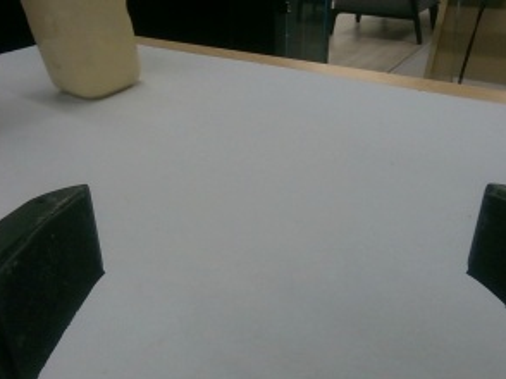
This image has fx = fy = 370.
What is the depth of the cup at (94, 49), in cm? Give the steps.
Physical size ≈ 10.1 cm
Endpoints: (38, 49), (136, 49)
Size in pixels = 136 - 38 = 98 px
Distance = focal length · physical size / size in pixels = 370 · 10.1 / 98 = 38.1 cm
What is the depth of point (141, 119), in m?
0.368
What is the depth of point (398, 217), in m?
0.229
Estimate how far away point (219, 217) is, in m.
0.239
